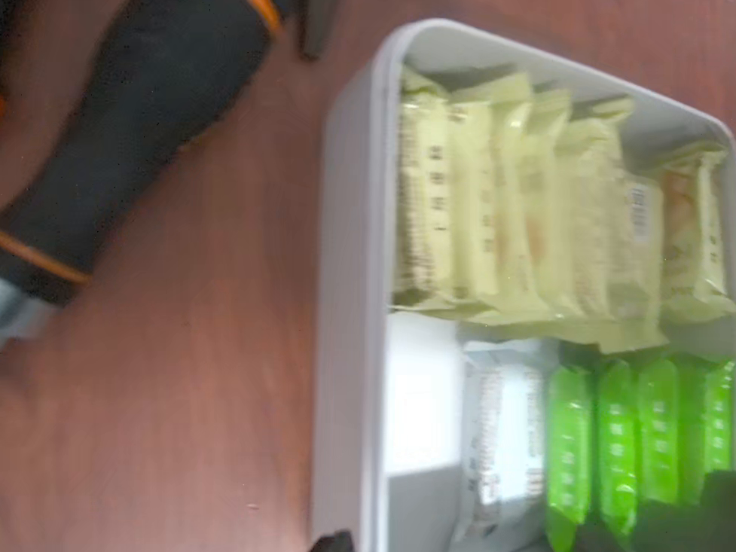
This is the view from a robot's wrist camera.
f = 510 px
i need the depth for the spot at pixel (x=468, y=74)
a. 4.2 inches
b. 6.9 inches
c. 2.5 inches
b
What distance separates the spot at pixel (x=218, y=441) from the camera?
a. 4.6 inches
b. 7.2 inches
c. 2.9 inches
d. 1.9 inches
b
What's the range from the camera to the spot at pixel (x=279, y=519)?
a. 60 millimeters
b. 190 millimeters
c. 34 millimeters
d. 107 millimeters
b
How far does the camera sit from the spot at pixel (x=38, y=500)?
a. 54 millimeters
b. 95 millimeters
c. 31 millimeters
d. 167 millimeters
d
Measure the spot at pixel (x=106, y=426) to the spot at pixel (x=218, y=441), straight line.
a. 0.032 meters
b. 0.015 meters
a
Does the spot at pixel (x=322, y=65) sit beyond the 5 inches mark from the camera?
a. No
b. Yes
b
